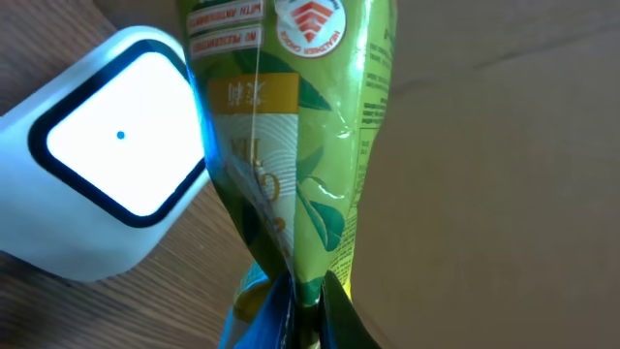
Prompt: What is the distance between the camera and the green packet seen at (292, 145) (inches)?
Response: Somewhere near 3.0 in.

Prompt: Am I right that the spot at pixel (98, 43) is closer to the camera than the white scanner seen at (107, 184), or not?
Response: no

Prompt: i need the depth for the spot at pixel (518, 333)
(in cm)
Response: It's about 48.3 cm away.

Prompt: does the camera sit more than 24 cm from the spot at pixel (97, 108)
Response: no

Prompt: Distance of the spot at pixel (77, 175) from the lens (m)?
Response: It's about 0.144 m away.

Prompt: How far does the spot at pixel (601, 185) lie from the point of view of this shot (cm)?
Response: It's roughly 26.0 cm from the lens.

